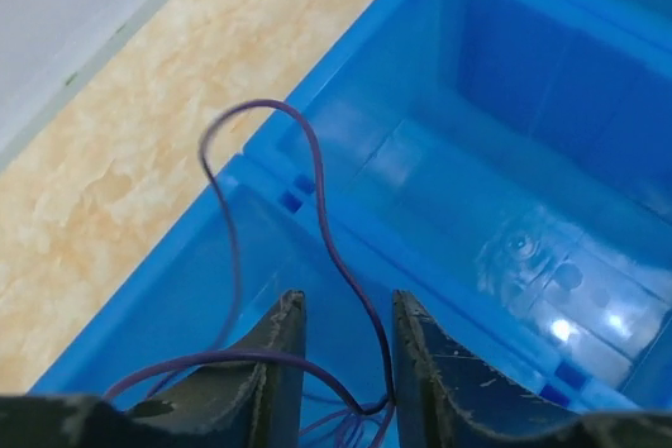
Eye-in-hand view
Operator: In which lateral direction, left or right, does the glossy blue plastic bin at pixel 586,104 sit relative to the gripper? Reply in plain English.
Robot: From what I can see, right.
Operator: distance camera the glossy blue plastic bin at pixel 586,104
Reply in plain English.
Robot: Looks like 29.3 centimeters.
